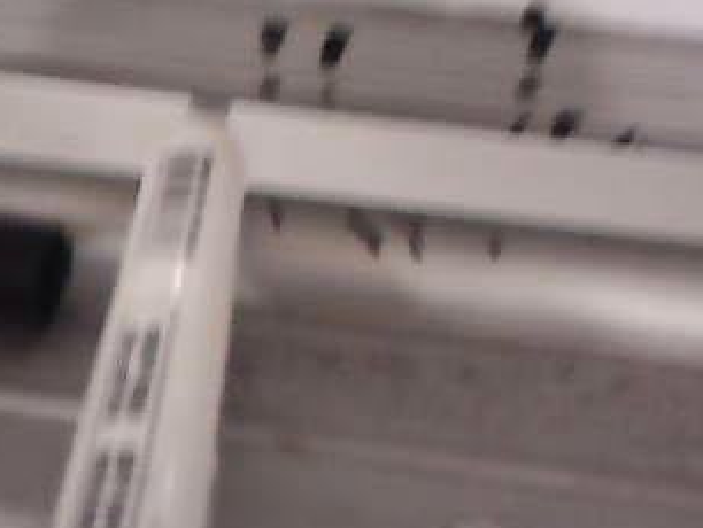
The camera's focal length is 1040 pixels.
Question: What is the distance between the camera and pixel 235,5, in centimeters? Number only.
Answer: 15.6

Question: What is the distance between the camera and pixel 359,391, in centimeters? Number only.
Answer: 14.8

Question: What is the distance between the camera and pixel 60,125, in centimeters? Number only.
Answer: 16.2

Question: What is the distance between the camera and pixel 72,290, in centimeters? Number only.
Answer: 15.6

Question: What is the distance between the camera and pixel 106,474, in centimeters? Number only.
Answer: 10.7

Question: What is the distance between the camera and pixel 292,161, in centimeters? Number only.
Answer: 16.4

